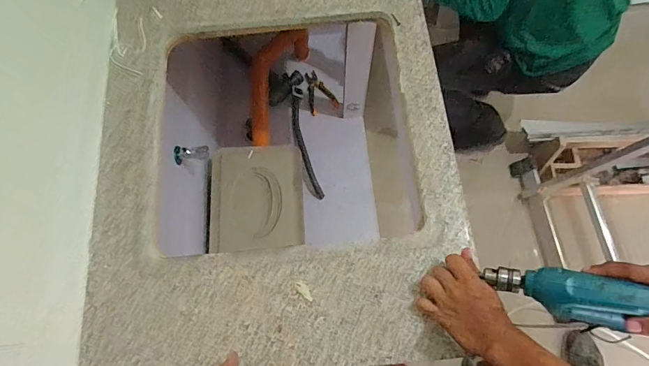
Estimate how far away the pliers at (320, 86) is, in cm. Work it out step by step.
Edges: (304, 74), (316, 112)
Real size across the line of sight ~ 15.4 cm
Apparent size = sqrt((316 - 304)**2 + (112 - 74)**2) = 40 px
Focal length ~ 390 px
Depth = focal length * real size / apparent size = 390 * 15.4 / 40 = 150.2 cm
